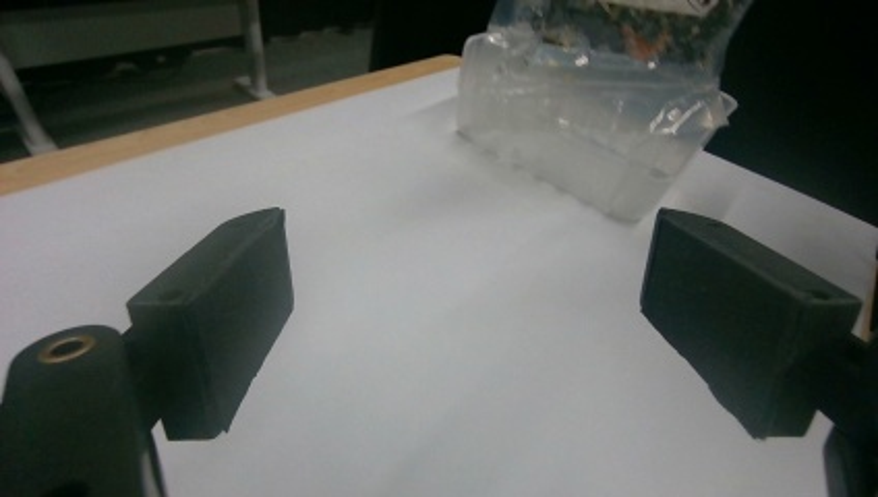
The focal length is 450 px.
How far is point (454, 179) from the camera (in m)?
0.417
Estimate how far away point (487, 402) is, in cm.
25.2
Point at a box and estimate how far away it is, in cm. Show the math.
Location: (580, 145)
Endpoints: (459, 104), (696, 154)
Size in pixels = sqrt((696 - 459)^2 + (154 - 104)^2) = 242 px
True size: about 22.3 cm
Distance from the camera = focal length * true size / size in pixels = 450 * 22.3 / 242 = 41.5 cm
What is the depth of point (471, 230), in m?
0.364
